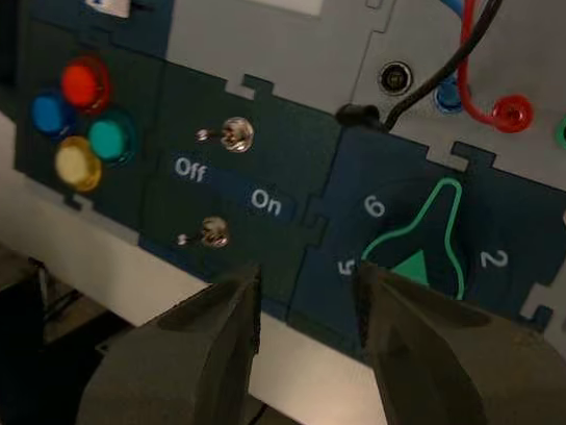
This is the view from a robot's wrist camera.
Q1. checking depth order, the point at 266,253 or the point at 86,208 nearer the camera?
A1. the point at 266,253

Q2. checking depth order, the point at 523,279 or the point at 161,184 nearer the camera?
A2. the point at 523,279

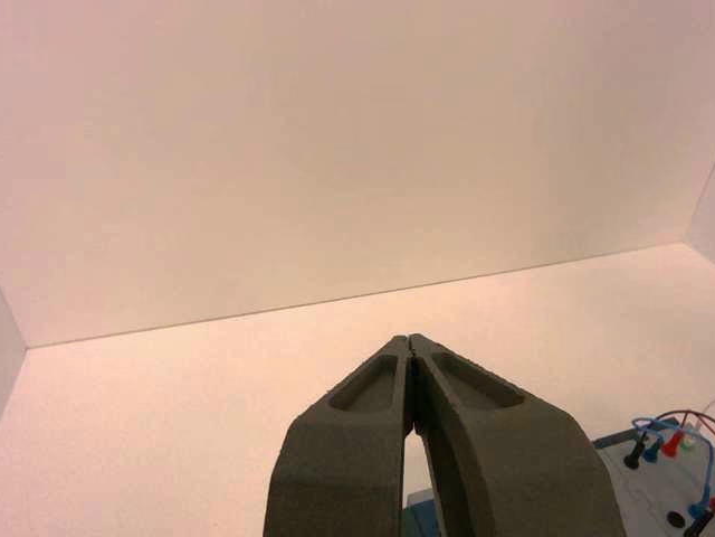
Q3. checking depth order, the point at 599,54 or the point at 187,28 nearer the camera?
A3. the point at 187,28

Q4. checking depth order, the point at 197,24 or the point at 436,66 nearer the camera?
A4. the point at 197,24

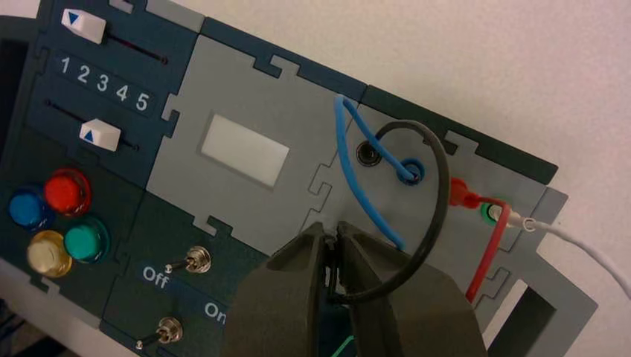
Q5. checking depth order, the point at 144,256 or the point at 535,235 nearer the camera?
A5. the point at 535,235

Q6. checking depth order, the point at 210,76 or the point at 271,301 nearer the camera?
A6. the point at 271,301

